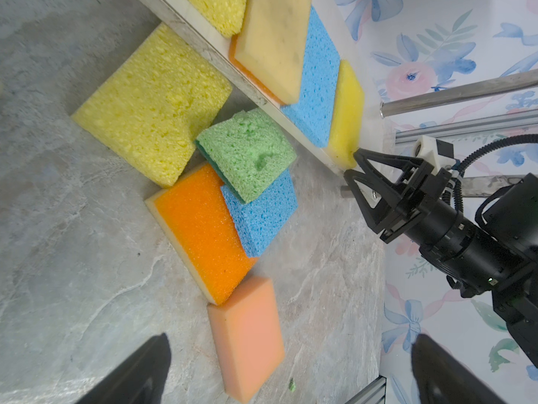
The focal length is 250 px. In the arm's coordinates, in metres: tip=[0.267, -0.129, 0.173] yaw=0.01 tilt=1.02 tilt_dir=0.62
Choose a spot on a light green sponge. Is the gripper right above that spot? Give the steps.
Light green sponge: at (247, 148)
Spot straight below the gripper: (115, 282)
Gap right in the picture ≈ 0.092 m
Gap up in the picture ≈ 0.108 m
Picture right, in the arm's axes = (cos(yaw), sin(yaw)) = (cos(0.01), sin(0.01)) = (1.000, 0.010)
Picture up, in the arm's axes = (-sin(yaw), cos(yaw)) = (-0.010, 1.000)
Move = gap right · picture right + gap up · picture up = 0.092 · (1.000, 0.010) + 0.108 · (-0.010, 1.000) = (0.091, 0.109) m
Target = tip + move = (0.267, -0.129) + (0.091, 0.109) = (0.358, -0.020) m
Distance to move = √(0.091² + 0.109²) = 0.142 m
Lined up (within 0.02 m)? 0.142 ≥ 0.02, so no
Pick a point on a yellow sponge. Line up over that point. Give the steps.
Yellow sponge: at (146, 114)
Spot straight below the gripper: (115, 282)
Gap right in the picture ≈ 0.011 m
Gap up in the picture ≈ 0.121 m
Picture right, in the arm's axes = (cos(yaw), sin(yaw)) = (cos(0.01), sin(0.01)) = (1.000, 0.010)
Picture up, in the arm's axes = (-sin(yaw), cos(yaw)) = (-0.010, 1.000)
Move = gap right · picture right + gap up · picture up = 0.011 · (1.000, 0.010) + 0.121 · (-0.010, 1.000) = (0.010, 0.121) m
Target = tip + move = (0.267, -0.129) + (0.010, 0.121) = (0.277, -0.008) m
Distance to move = √(0.010² + 0.121²) = 0.121 m
Lined up to begin with (within 0.02 m)? 0.121 ≥ 0.02, so no
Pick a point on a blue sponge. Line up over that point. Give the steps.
Blue sponge: at (309, 114)
Spot straight below the gripper: (115, 282)
Gap right in the picture ≈ 0.145 m
Gap up in the picture ≈ 0.147 m
Picture right, in the arm's axes = (cos(yaw), sin(yaw)) = (cos(0.01), sin(0.01)) = (1.000, 0.010)
Picture up, in the arm's axes = (-sin(yaw), cos(yaw)) = (-0.010, 1.000)
Move = gap right · picture right + gap up · picture up = 0.145 · (1.000, 0.010) + 0.147 · (-0.010, 1.000) = (0.144, 0.148) m
Target = tip + move = (0.267, -0.129) + (0.144, 0.148) = (0.411, 0.019) m
Distance to move = √(0.144² + 0.148²) = 0.206 m
Lined up to begin with (within 0.02 m)? 0.206 ≥ 0.02, so no
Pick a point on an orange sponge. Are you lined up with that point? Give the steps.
Orange sponge: at (189, 209)
Spot straight below the gripper: (115, 282)
Gap right in the picture ≈ 0.048 m
Gap up in the picture ≈ 0.053 m
Picture right, in the arm's axes = (cos(yaw), sin(yaw)) = (cos(0.01), sin(0.01)) = (1.000, 0.010)
Picture up, in the arm's axes = (-sin(yaw), cos(yaw)) = (-0.010, 1.000)
Move = gap right · picture right + gap up · picture up = 0.048 · (1.000, 0.010) + 0.053 · (-0.010, 1.000) = (0.047, 0.053) m
Target = tip + move = (0.267, -0.129) + (0.047, 0.053) = (0.314, -0.076) m
Distance to move = √(0.047² + 0.053²) = 0.071 m
Lined up (within 0.02 m)? 0.071 ≥ 0.02, so no
